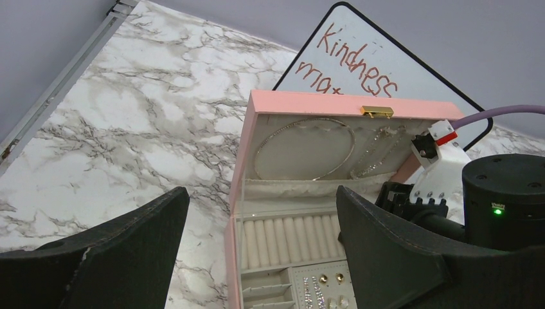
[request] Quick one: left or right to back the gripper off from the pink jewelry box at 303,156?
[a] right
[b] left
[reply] b
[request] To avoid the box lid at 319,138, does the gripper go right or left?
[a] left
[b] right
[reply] a
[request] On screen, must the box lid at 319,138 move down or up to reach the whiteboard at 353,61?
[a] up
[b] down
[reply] a
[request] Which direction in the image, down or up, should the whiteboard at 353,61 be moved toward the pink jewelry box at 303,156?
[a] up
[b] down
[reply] b
